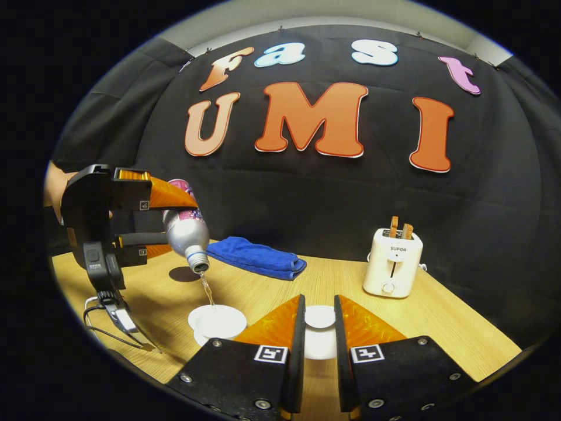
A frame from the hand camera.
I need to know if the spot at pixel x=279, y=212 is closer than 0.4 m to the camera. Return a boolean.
False

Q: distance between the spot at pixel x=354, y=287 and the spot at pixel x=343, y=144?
455 mm

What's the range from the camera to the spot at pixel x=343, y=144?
485 mm

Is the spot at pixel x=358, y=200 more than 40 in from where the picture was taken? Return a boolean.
False

